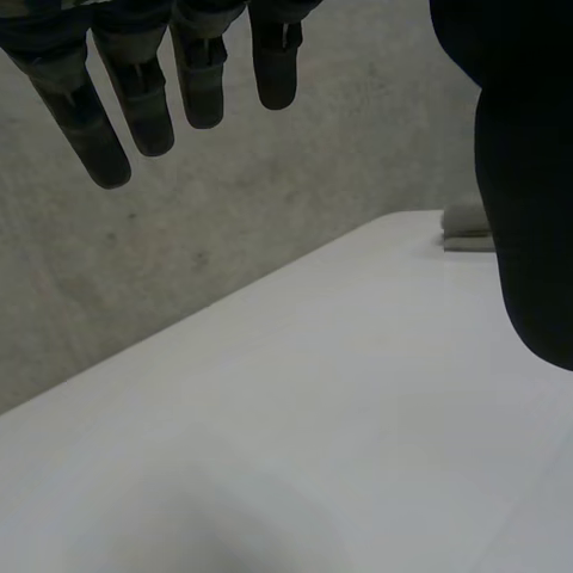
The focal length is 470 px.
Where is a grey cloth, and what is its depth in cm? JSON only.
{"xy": [466, 225], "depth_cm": 62.1}
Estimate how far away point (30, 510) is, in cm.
36.4
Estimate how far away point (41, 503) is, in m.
0.370
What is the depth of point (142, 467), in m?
0.376
